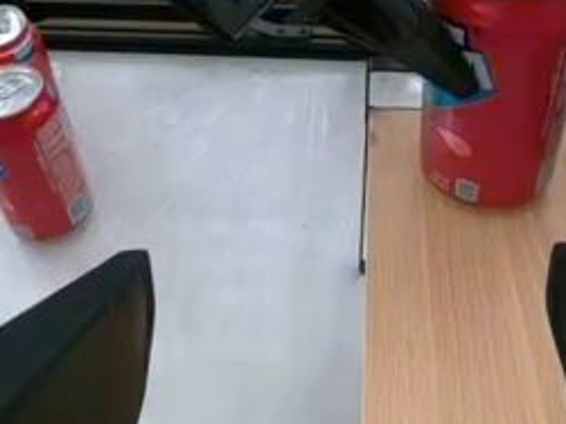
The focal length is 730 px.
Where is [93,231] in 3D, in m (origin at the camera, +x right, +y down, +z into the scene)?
(-0.149, 0.014, 0.573)

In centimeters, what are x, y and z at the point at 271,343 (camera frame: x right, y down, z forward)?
(-0.8, 8.8, 49.7)

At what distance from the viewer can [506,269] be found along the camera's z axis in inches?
13.24

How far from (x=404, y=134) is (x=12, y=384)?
343 millimetres

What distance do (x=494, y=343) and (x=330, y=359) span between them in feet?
0.612

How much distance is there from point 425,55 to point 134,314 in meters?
0.217

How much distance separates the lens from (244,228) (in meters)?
0.566

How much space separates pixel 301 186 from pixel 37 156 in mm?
210

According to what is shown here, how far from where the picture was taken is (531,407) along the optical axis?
0.299 meters

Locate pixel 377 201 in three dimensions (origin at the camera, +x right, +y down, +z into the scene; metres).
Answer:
(0.047, -0.006, 0.365)

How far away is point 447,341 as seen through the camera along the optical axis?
0.316 meters

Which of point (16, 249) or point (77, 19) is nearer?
point (16, 249)

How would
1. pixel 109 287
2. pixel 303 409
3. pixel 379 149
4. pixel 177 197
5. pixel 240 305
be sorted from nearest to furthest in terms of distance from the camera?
pixel 109 287 < pixel 379 149 < pixel 303 409 < pixel 240 305 < pixel 177 197

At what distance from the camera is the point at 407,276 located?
1.103 feet

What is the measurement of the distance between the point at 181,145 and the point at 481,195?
33.9 cm

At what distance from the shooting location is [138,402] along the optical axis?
0.321ft

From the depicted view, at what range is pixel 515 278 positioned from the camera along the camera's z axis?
333mm

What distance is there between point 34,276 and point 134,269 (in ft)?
1.573

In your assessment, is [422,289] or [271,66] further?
[271,66]

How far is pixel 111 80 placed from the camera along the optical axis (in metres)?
0.698

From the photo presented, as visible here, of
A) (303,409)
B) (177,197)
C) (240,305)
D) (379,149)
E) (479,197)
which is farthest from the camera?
(177,197)

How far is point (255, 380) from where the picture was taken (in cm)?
48.1

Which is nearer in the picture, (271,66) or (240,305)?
(240,305)
